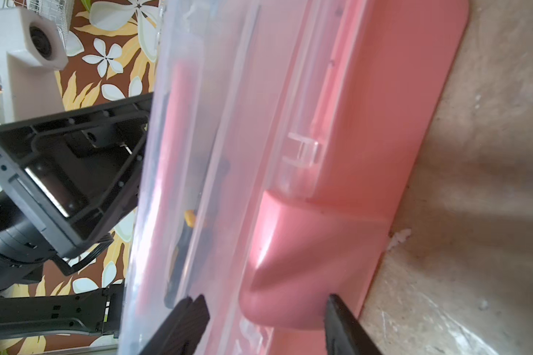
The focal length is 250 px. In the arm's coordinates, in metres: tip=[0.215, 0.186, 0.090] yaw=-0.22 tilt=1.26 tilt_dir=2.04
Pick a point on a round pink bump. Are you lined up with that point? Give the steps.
Round pink bump: pixel (293, 257)
Spot straight below the gripper: (273, 310)
Offset right in the picture ≈ 0.012 m
Offset up in the picture ≈ 0.018 m
Picture right, in the arm's axes = (cos(yaw), sin(yaw)) = (cos(-0.22), sin(-0.22)) = (0.976, -0.218)
Picture up, in the arm's axes = (-sin(yaw), cos(yaw)) = (0.218, 0.976)
Move = offset right × picture right + offset up × picture up = 0.012 × (0.976, -0.218) + 0.018 × (0.218, 0.976) = (0.016, 0.015) m
Target = tip + move = (0.215, 0.186) + (0.016, 0.015) = (0.231, 0.201) m
Distance to move = √(0.016² + 0.015²) = 0.022 m
Lined up (within 0.02 m)? 0.022 ≥ 0.02, so no
